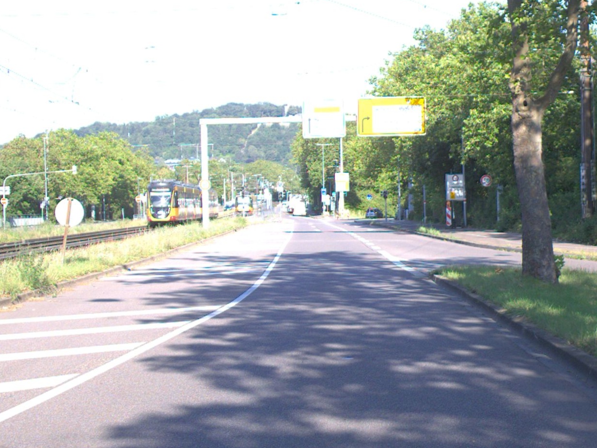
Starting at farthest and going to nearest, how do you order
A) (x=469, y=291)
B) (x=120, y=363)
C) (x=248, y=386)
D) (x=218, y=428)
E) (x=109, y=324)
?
1. (x=469, y=291)
2. (x=109, y=324)
3. (x=120, y=363)
4. (x=248, y=386)
5. (x=218, y=428)

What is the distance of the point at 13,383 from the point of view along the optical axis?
47.4 feet

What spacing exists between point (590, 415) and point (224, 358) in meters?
5.47

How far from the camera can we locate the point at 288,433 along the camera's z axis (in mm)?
11315

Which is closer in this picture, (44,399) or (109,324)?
(44,399)

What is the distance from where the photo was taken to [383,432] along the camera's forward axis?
11284 millimetres

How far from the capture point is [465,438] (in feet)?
36.3

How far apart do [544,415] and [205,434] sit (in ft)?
9.09

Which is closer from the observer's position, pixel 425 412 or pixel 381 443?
pixel 381 443

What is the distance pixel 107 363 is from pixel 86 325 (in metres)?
5.20

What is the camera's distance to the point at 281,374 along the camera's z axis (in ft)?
50.3

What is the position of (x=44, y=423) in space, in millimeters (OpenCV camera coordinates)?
(-1802, 1408, 11853)

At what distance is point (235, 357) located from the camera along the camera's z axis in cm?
1706

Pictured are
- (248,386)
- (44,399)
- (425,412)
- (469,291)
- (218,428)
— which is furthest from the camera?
(469,291)

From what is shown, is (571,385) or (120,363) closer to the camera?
(571,385)

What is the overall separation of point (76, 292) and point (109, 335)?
855 centimetres

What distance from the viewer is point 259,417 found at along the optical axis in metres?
12.1

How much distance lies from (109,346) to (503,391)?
567 cm

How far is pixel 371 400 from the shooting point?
13.3m

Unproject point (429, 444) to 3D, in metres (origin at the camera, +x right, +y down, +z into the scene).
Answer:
(0.86, 1.43, 10.81)

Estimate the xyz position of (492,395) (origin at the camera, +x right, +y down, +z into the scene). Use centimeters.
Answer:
(159, 140, 1357)

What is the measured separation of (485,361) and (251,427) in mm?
5468

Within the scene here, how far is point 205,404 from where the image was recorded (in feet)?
42.7
